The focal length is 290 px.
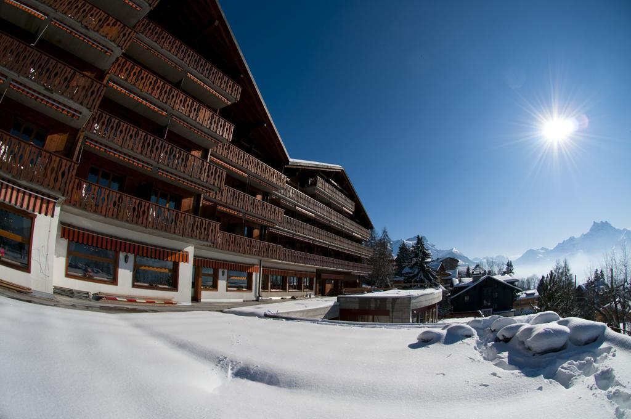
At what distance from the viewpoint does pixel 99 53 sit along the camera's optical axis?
41.0ft

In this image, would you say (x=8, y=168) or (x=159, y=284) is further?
(x=159, y=284)

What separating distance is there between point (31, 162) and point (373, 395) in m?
12.4

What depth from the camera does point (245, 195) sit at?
21734mm

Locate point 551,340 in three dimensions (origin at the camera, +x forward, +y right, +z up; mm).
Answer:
(3982, 3209, -1783)

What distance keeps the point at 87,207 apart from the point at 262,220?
518 inches

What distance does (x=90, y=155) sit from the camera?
514 inches

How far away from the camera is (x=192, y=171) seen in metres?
16.3

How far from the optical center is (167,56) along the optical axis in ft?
52.2

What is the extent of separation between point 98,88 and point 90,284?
7904 mm

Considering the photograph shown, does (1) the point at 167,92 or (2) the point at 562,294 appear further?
(2) the point at 562,294

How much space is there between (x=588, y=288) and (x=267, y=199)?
75.8 meters

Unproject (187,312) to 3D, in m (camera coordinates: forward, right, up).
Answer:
(9.69, -4.26, -3.42)

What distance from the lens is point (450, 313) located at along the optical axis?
51.8 meters

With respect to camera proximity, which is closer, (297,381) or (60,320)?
(297,381)

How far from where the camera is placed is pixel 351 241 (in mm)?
44344

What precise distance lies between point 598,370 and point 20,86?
52.1 feet

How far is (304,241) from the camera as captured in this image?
33.0 meters

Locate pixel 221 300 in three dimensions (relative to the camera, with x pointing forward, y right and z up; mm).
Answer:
(19609, -6301, -6094)

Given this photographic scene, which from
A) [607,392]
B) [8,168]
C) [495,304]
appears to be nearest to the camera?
[607,392]

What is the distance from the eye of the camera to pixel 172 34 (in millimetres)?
16219

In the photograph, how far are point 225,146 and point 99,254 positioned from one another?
34.2 ft

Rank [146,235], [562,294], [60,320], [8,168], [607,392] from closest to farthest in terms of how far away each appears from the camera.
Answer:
1. [607,392]
2. [60,320]
3. [8,168]
4. [146,235]
5. [562,294]
